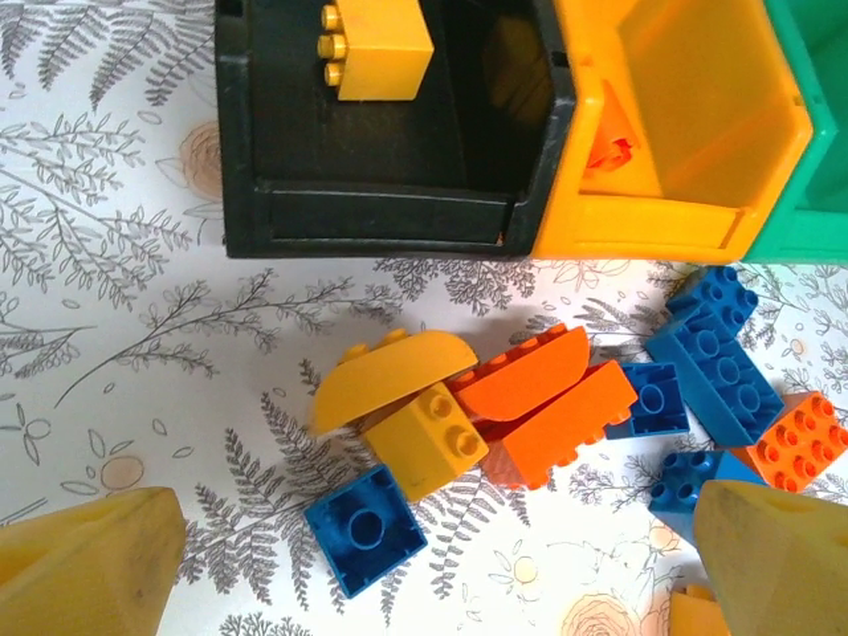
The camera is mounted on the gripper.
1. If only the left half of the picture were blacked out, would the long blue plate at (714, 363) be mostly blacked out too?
no
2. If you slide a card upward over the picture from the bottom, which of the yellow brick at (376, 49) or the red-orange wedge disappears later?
the yellow brick
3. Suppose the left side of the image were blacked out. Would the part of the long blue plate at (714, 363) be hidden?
no
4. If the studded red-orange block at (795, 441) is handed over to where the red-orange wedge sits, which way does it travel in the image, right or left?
left
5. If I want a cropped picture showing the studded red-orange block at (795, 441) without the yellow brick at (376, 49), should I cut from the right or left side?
left
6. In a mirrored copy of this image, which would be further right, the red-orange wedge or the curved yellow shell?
the curved yellow shell
